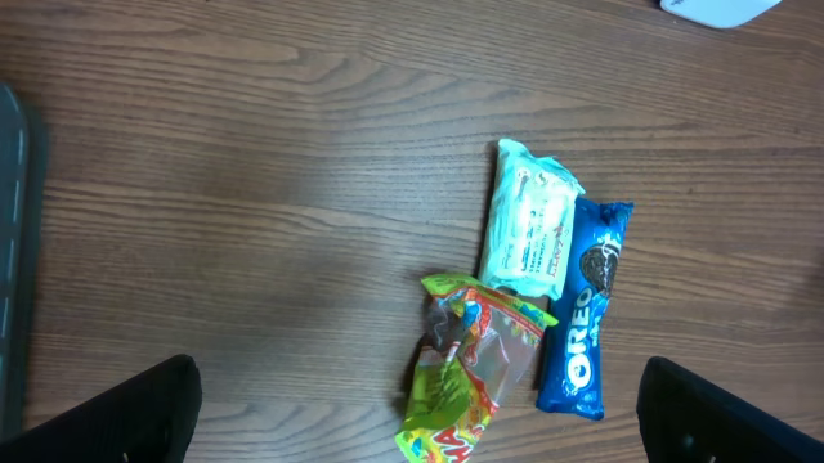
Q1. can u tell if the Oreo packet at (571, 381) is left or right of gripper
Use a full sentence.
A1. For alignment with the Oreo packet at (571, 381), the direction of travel is right.

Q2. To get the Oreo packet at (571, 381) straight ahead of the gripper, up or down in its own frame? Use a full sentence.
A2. In the gripper frame, the vertical direction toward the Oreo packet at (571, 381) is down.

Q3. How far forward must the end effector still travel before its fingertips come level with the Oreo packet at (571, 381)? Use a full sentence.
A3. The Oreo packet at (571, 381) lies ahead of the gripper tips, along the gripper axis, by 0.191m.

